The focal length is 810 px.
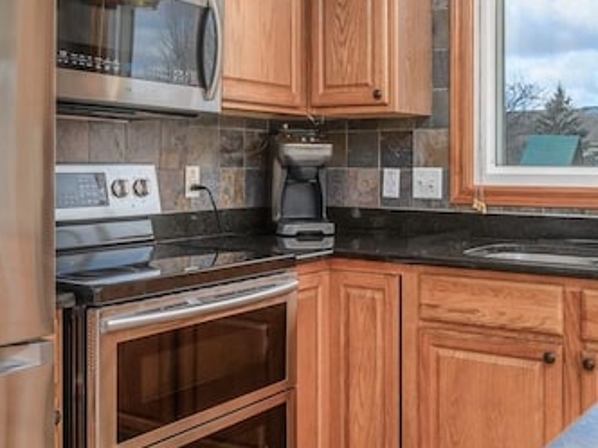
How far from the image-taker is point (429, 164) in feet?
10.1

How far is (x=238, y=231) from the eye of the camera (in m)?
3.05

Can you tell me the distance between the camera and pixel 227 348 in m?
2.13

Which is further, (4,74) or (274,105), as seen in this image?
(274,105)

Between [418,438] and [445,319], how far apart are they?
0.39 meters

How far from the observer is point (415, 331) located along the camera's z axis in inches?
98.5

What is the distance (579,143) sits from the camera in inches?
114

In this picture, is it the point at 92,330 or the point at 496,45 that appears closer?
the point at 92,330

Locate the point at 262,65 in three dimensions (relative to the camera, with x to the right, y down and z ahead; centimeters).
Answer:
(-13, -54, 275)

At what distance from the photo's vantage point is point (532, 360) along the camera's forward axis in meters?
2.33

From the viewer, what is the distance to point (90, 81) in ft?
6.57

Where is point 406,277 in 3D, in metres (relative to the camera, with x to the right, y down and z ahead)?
(0.33, 0.17, 2.50)

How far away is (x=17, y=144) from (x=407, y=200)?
6.37ft

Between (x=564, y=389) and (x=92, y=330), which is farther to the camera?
(x=564, y=389)

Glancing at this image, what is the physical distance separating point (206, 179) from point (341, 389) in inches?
34.9

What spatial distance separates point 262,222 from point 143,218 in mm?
700

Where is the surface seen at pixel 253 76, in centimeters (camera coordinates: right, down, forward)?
(-15, -50, 271)

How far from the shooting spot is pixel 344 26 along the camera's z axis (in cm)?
288

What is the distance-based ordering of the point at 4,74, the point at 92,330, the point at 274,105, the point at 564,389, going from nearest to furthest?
1. the point at 4,74
2. the point at 92,330
3. the point at 564,389
4. the point at 274,105

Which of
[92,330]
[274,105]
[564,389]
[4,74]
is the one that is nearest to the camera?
[4,74]

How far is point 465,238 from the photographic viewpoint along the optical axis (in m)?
2.96

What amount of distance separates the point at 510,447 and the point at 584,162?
3.55 ft

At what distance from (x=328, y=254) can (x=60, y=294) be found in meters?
1.05
